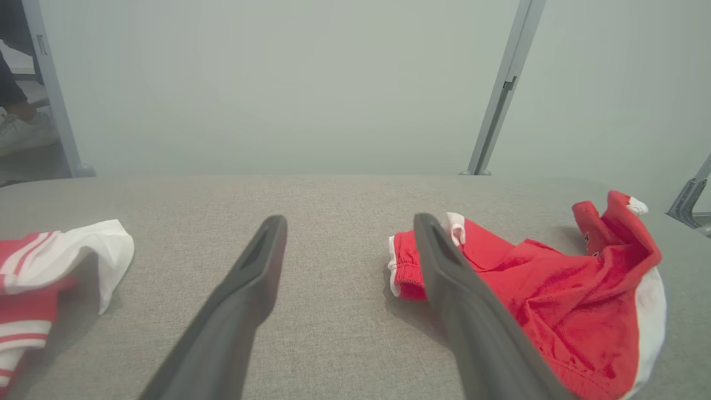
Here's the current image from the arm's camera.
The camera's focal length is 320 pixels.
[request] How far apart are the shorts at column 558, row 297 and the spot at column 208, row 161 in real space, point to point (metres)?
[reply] 0.733 metres
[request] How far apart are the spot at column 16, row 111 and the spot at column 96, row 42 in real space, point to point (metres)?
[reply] 1.093 metres
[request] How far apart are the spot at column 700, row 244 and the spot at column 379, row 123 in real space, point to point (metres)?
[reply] 0.635 metres
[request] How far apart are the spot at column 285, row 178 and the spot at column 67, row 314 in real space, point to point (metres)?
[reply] 0.292 metres
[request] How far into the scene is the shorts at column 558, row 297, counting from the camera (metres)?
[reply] 0.261 metres
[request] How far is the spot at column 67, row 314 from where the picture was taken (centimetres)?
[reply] 23.1 centimetres
